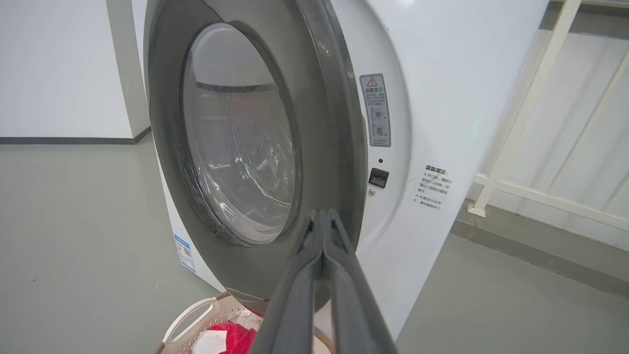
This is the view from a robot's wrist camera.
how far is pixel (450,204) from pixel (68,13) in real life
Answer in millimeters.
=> 2078
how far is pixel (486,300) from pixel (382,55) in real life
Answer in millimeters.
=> 861
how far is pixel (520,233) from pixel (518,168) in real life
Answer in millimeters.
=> 286
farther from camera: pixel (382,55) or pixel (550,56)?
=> pixel (550,56)
